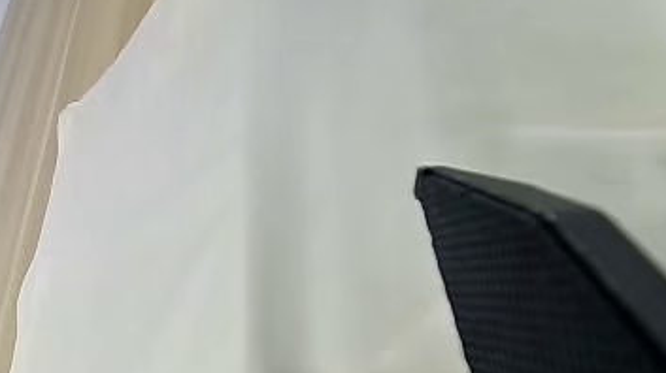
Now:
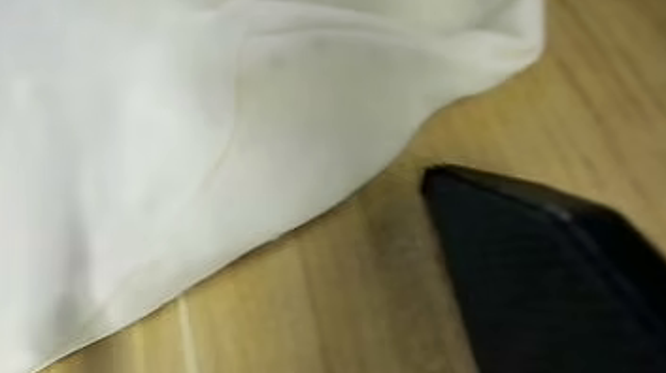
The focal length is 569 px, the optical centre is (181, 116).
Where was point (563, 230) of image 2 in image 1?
on the gripper
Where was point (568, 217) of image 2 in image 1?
on the gripper
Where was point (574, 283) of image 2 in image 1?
on the gripper
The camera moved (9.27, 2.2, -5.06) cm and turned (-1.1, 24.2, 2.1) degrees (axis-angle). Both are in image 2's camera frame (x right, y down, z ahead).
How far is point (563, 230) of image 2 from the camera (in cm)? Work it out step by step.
Same point in image 1: it moves with the camera, so can't triangulate
Depth by eye ≈ 6.4 cm
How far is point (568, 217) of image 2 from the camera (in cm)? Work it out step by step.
Same point in image 1: it moves with the camera, so can't triangulate
Depth by eye ≈ 6.4 cm
